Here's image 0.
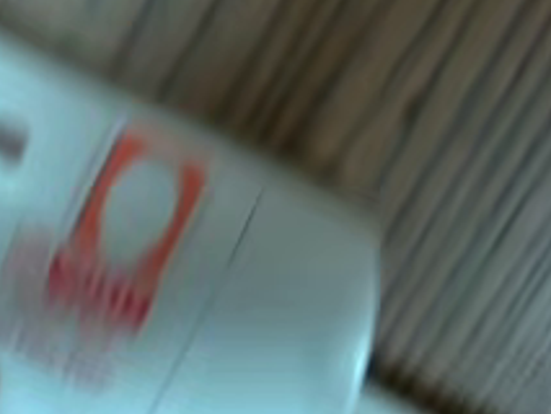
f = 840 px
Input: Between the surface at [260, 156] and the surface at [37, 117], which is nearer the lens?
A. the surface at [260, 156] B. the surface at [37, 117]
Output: B.
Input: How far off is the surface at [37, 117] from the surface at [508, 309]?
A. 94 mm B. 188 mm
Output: A.
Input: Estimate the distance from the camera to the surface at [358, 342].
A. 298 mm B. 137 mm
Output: B.
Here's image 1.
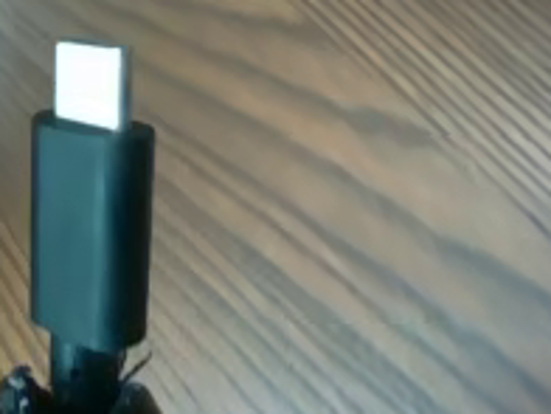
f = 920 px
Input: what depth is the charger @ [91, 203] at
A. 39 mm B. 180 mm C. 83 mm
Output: C.
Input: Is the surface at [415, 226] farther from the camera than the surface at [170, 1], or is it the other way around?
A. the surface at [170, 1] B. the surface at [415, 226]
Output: A.
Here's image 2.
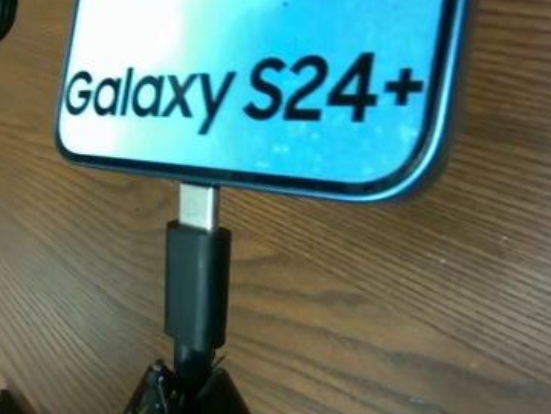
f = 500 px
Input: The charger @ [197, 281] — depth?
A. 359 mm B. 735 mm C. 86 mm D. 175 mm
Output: C.
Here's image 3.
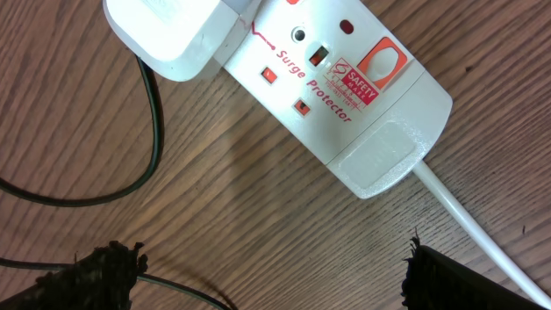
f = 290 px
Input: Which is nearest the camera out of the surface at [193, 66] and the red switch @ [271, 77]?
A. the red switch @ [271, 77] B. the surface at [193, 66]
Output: B.
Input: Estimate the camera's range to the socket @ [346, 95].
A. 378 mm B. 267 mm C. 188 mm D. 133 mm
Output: D.
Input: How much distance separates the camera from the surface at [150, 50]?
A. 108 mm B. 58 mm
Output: A.
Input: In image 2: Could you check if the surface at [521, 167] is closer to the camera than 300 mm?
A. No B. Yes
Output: B.
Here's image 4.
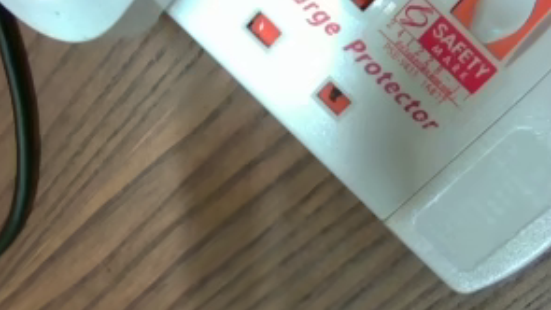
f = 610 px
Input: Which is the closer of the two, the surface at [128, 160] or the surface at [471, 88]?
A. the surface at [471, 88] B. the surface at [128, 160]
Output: A.
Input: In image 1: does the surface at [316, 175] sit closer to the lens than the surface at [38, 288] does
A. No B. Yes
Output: A.
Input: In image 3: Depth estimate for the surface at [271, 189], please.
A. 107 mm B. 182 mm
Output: B.
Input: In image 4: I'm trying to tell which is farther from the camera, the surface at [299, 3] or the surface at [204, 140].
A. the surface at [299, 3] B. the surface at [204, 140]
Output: B.
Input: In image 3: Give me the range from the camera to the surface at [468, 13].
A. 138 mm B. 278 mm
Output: A.
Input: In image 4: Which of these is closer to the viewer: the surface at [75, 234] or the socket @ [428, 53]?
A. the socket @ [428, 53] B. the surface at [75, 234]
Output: A.
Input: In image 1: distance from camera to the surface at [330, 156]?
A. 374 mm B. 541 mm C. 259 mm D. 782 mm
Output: C.
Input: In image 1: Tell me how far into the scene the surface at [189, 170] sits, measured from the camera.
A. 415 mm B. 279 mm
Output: B.
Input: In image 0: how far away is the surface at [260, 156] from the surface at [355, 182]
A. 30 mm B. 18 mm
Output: B.
